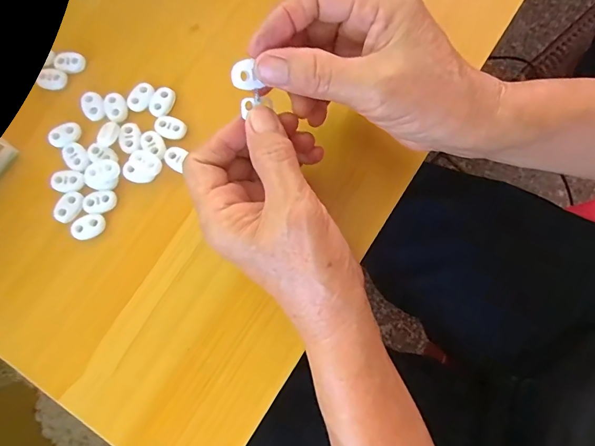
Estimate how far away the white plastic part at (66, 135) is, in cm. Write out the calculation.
Edge pixels: (48, 141), (80, 127)
True size ≈ 2.5 cm
Size in pixels = √((80 − 48)² + (141 − 127)²) = 35 px
Focal length ≈ 400 px
Distance from the camera = focal length × true size ÷ size in pixels = 400 × 2.5 ÷ 35 = 28.6 cm
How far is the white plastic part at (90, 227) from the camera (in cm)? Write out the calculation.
Edge pixels: (70, 234), (105, 220)
True size ≈ 2.5 cm
Size in pixels = √((105 − 70)² + (234 − 220)²) = 38 px
Distance from the camera = focal length × true size ÷ size in pixels = 400 × 2.5 ÷ 38 = 26.3 cm
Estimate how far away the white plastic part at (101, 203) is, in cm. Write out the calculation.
Edge pixels: (82, 202), (117, 202)
True size ≈ 2.4 cm
Size in pixels = 117 − 82 = 35 px
Distance from the camera = focal length × true size ÷ size in pixels = 400 × 2.4 ÷ 35 = 27.4 cm
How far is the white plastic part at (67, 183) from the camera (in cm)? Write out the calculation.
Edge pixels: (49, 181), (84, 181)
True size ≈ 2.4 cm
Size in pixels = 84 − 49 = 35 px
Distance from the camera = focal length × true size ÷ size in pixels = 400 × 2.4 ÷ 35 = 27.4 cm
